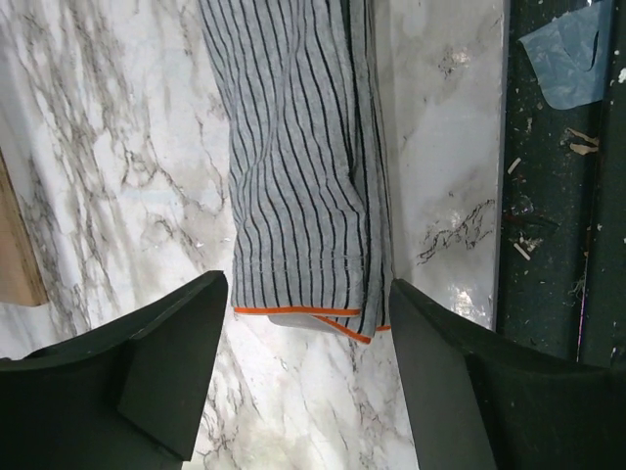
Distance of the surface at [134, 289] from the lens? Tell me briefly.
Roughly 301 millimeters.
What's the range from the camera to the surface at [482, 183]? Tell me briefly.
Around 149 millimeters.
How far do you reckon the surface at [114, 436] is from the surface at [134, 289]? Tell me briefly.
The distance is about 252 millimeters.
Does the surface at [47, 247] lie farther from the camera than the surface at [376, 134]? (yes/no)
yes
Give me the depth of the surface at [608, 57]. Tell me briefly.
I'd estimate 125 millimeters.
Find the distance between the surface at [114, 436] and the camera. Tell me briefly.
72 millimeters, roughly.
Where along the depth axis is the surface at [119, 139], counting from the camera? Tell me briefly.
262 millimeters.
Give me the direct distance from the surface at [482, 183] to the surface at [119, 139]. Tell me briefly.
Estimated: 235 millimeters.
